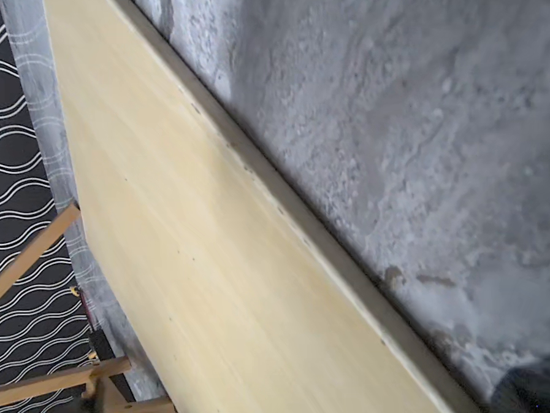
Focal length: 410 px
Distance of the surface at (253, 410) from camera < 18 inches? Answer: Yep.
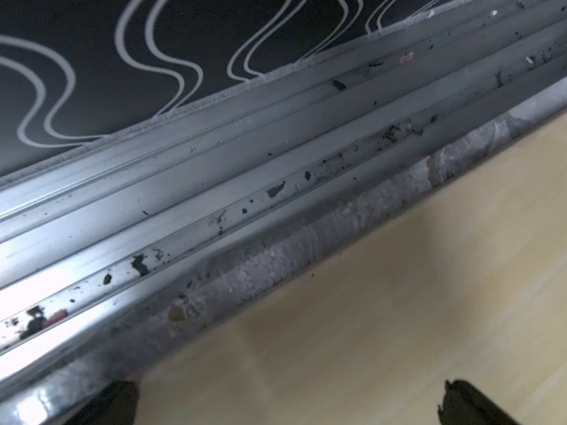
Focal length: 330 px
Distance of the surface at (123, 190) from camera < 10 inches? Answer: Yep.
